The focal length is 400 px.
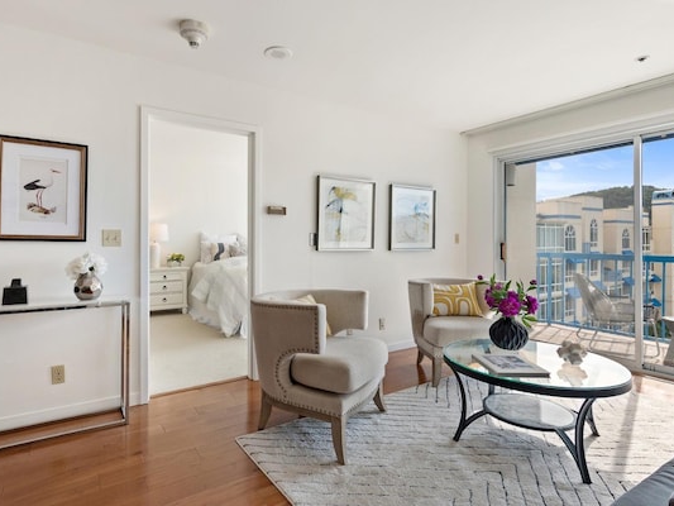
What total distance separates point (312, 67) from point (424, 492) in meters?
2.74

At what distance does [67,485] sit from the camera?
1888 millimetres

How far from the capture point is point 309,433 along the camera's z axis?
2345mm

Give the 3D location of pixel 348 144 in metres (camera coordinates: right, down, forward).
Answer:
(0.11, -1.02, 3.76)

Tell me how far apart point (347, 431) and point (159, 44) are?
269 cm

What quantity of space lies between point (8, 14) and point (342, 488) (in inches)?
121

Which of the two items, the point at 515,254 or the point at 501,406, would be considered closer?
the point at 501,406

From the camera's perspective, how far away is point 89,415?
8.56 feet

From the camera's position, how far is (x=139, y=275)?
110 inches

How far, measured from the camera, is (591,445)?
84.9 inches

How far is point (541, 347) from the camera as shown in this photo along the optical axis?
2456 millimetres

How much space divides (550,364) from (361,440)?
1.11 meters

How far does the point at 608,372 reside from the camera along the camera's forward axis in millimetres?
1971

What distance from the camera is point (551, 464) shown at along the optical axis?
6.50ft

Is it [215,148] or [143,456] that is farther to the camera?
[215,148]

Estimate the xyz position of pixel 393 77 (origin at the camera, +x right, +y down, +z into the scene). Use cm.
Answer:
(44, -136, 309)

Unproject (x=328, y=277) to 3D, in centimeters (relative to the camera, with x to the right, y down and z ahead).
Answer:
(-8, 22, 365)

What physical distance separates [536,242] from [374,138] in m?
2.04

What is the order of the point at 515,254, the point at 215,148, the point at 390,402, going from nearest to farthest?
1. the point at 390,402
2. the point at 515,254
3. the point at 215,148

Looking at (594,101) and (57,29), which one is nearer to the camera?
(57,29)

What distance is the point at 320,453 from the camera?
2.12 meters

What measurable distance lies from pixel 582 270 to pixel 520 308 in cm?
198

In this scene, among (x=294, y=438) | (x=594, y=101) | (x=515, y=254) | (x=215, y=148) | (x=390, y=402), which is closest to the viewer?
(x=294, y=438)
